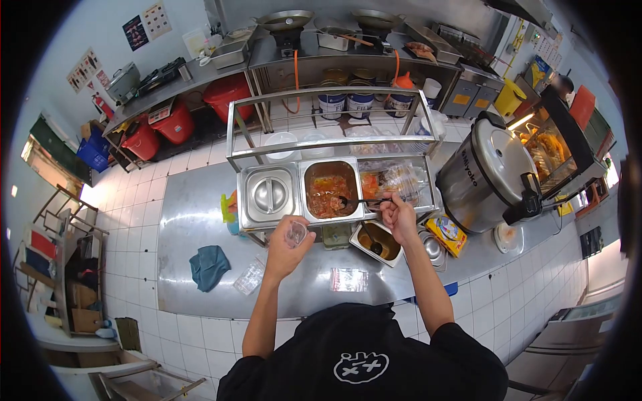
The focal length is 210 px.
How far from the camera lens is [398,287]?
1514mm

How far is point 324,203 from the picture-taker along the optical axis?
616mm

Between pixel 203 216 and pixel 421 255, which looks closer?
pixel 421 255

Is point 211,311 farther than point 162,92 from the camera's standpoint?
No

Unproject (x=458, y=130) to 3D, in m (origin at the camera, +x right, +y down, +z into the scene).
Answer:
(1.834, -0.996, 2.139)

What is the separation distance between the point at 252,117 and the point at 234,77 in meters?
0.494

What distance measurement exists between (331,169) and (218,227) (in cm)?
52.0

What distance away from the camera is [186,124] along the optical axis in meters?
1.853

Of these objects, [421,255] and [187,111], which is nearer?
[421,255]

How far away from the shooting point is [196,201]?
0.821 m

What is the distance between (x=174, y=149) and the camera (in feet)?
6.488

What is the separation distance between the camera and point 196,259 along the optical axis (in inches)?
28.20

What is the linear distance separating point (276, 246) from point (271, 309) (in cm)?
14.3

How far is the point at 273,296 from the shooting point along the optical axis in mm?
387

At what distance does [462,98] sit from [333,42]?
162.7cm

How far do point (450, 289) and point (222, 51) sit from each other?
7.984 ft

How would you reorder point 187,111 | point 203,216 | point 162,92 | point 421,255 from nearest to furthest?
point 421,255
point 203,216
point 162,92
point 187,111

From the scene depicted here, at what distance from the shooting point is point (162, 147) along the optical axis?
1.878 m

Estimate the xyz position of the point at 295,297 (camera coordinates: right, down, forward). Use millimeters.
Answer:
(-91, 340, 706)

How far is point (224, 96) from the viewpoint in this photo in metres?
1.672

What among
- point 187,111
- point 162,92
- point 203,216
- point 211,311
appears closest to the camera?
point 211,311

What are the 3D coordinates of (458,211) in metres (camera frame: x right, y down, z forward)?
(0.581, 0.025, 0.717)

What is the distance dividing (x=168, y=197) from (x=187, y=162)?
4.904 ft
